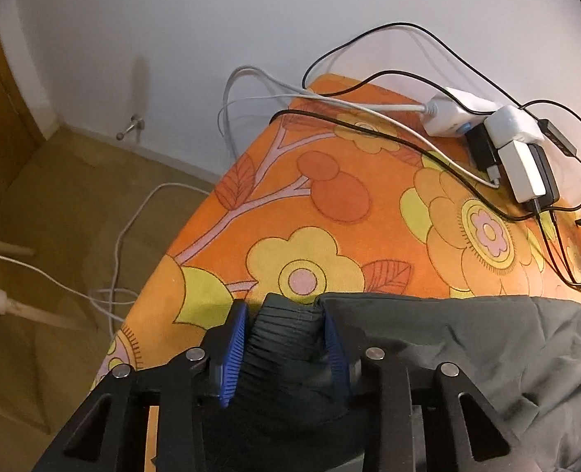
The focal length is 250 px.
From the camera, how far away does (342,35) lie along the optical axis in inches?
8.74

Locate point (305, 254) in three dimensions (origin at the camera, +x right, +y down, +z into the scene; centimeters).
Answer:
(0.8, 1.0, 14.1)

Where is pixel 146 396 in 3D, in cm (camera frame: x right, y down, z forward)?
(-4.6, 5.1, 5.9)

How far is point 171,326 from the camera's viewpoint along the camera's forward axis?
0.383 feet

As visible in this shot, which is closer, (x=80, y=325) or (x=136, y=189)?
(x=80, y=325)

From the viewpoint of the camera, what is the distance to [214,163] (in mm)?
541

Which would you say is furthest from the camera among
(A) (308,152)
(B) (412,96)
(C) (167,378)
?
(B) (412,96)

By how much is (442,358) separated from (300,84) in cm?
34.5

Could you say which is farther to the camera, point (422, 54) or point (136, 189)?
point (136, 189)

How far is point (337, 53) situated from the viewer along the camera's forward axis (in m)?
0.245

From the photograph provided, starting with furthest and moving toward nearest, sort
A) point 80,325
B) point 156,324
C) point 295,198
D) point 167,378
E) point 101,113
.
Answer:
point 101,113
point 80,325
point 295,198
point 156,324
point 167,378

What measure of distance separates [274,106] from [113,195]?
0.512 metres

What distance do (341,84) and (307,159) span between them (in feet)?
0.491

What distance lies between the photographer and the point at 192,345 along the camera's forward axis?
11.3cm

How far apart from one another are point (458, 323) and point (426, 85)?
0.848 ft

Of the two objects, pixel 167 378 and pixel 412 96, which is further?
pixel 412 96

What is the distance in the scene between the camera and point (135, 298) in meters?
0.444

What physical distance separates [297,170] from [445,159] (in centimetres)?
13.2

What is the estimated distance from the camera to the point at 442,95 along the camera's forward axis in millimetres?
164

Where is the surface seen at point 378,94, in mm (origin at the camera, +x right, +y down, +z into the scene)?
(100, -160, 241)

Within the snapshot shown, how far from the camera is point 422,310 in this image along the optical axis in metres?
0.121

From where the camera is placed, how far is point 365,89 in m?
0.246

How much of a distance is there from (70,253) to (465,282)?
766mm
